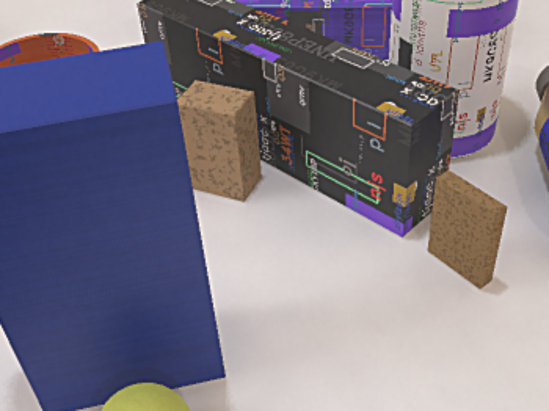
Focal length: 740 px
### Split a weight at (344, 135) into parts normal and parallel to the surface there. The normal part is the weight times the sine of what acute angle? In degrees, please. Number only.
0

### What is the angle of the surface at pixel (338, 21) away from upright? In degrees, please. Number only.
0

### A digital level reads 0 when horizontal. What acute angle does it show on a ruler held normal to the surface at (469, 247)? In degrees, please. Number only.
0

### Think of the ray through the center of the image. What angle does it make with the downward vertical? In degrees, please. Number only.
49

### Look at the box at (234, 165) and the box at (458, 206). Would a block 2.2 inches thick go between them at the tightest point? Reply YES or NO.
YES

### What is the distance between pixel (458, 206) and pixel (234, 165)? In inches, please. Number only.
4.9

